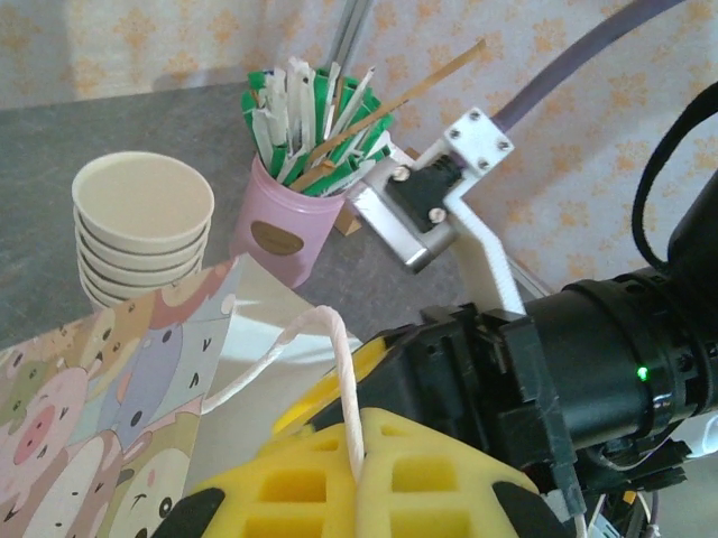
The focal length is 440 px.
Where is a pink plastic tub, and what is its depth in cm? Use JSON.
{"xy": [283, 229], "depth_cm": 45.2}
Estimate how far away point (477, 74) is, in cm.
75.2
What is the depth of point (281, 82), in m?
0.39
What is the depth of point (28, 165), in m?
0.51
